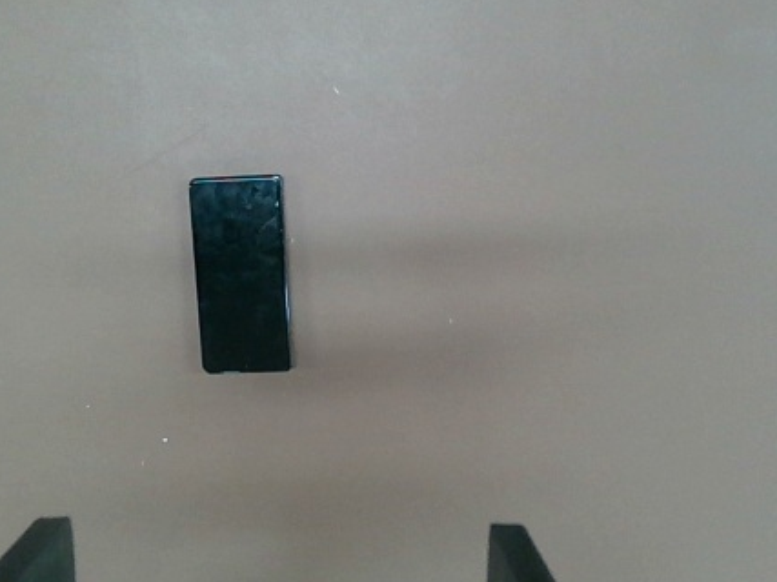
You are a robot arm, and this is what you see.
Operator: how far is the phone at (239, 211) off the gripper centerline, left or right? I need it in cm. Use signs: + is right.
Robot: -5.9
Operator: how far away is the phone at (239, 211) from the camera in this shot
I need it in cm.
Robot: 54.8
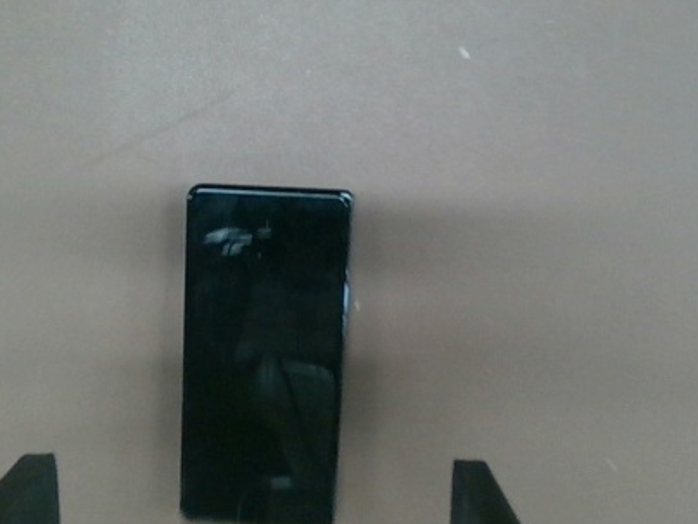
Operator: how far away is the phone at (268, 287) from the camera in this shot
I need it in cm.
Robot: 28.7
